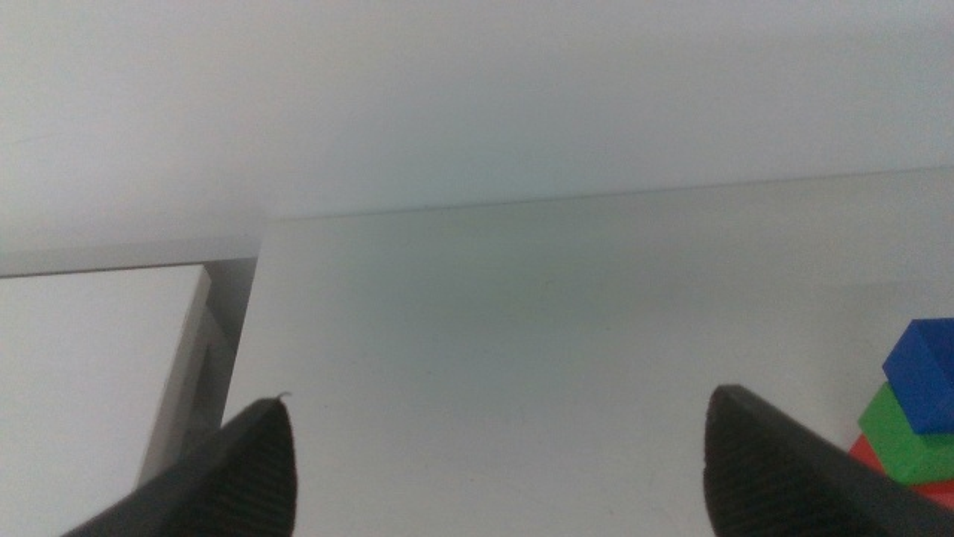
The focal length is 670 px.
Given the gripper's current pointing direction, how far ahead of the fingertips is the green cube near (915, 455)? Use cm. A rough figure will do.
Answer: 25 centimeters or so.
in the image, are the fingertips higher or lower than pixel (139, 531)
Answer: The fingertips are higher in the image.
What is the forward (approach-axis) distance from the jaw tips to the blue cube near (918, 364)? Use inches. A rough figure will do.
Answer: 10 inches forward.
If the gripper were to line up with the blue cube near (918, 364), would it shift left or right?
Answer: From what I can see, right.
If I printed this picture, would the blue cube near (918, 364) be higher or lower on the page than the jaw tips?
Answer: The blue cube near (918, 364) is higher in the picture.
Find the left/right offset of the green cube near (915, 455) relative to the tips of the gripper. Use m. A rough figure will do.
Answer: It's 0.27 meters to the right.
